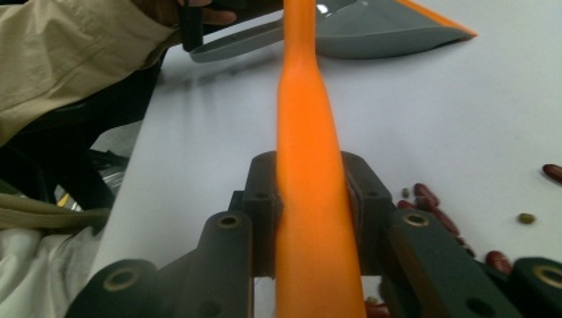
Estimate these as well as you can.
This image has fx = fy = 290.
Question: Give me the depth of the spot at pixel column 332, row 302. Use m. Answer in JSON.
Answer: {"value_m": 0.064}

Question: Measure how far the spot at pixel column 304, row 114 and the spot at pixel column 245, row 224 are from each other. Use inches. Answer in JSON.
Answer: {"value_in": 1.6}

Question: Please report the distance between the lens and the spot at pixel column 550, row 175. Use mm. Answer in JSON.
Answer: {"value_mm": 142}

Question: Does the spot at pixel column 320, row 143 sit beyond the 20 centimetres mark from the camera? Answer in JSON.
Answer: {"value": false}

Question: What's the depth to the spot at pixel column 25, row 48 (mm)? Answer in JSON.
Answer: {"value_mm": 293}

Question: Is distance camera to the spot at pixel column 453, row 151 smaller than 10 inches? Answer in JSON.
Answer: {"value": true}

